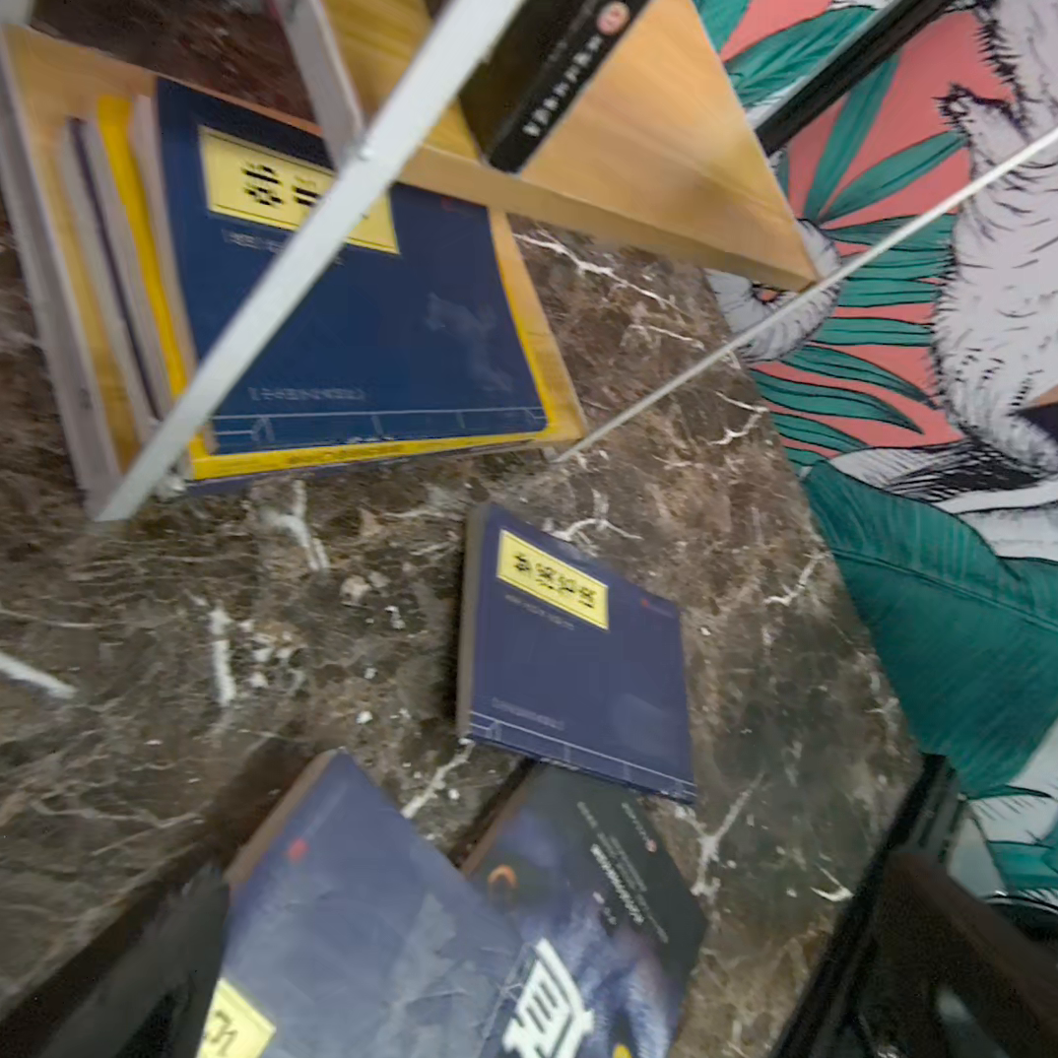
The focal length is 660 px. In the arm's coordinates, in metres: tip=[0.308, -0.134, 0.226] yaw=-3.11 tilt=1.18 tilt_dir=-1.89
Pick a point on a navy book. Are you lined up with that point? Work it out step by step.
Navy book: at (570, 669)
Going straight down, the gripper lands at: (137, 946)
Offset right in the picture: about 0.186 m
Offset up in the picture: about 0.131 m
Picture right, in the arm's axes = (cos(yaw), sin(yaw)) = (cos(-3.11), sin(-3.11)) = (-1.000, -0.032)
Picture up, in the arm's axes = (-sin(yaw), cos(yaw)) = (0.032, -1.000)
Move = offset right * picture right + offset up * picture up = 0.186 * (-1.000, -0.032) + 0.131 * (0.032, -1.000) = (-0.182, -0.137) m
New position = tip + move = (0.308, -0.134) + (-0.182, -0.137) = (0.126, -0.271) m
Length of the move = sqrt((-0.182)^2 + (-0.137)^2) = 0.228 m
Lined up (within 0.02 m)? 0.228 >= 0.02, so no
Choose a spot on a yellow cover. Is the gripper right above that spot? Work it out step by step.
Yellow cover: at (209, 464)
Going straight down, the gripper lands at: (137, 946)
Offset right in the picture: about -0.035 m, after correcting for the viewing angle (in raw pixels, the point is right of the landing spot)
Offset up in the picture: about 0.138 m
Picture right, in the arm's axes = (cos(yaw), sin(yaw)) = (cos(-3.11), sin(-3.11)) = (-1.000, -0.032)
Picture up, in the arm's axes = (-sin(yaw), cos(yaw)) = (0.032, -1.000)
Move = offset right * picture right + offset up * picture up = -0.035 * (-1.000, -0.032) + 0.138 * (0.032, -1.000) = (0.039, -0.137) m
New position = tip + move = (0.308, -0.134) + (0.039, -0.137) = (0.347, -0.271) m
Length of the move = sqrt(0.039^2 + (-0.137)^2) = 0.142 m
Lined up (within 0.02 m)? 0.142 >= 0.02, so no
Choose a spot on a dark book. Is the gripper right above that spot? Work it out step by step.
Dark book: at (570, 862)
Going straight down, the gripper lands at: (137, 946)
Offset right in the picture: about 0.191 m
Offset up in the picture: about 0.037 m
Picture right, in the arm's axes = (cos(yaw), sin(yaw)) = (cos(-3.11), sin(-3.11)) = (-1.000, -0.032)
Picture up, in the arm's axes = (-sin(yaw), cos(yaw)) = (0.032, -1.000)
Move = offset right * picture right + offset up * picture up = 0.191 * (-1.000, -0.032) + 0.037 * (0.032, -1.000) = (-0.190, -0.043) m
New position = tip + move = (0.308, -0.134) + (-0.190, -0.043) = (0.118, -0.177) m
Length of the move = sqrt((-0.190)^2 + (-0.043)^2) = 0.195 m
Lined up (within 0.02 m)? 0.195 >= 0.02, so no
